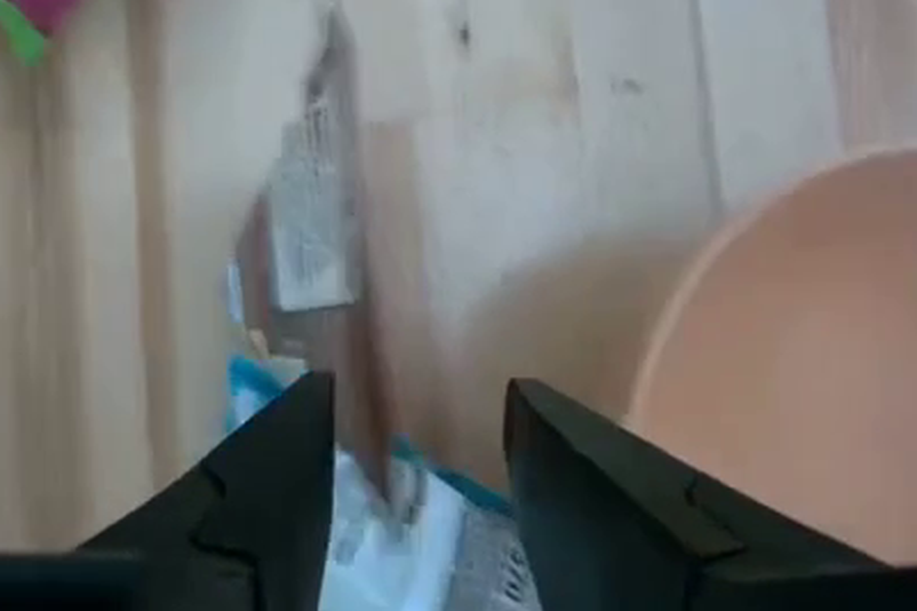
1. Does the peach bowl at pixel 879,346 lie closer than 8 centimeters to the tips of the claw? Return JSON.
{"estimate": false}
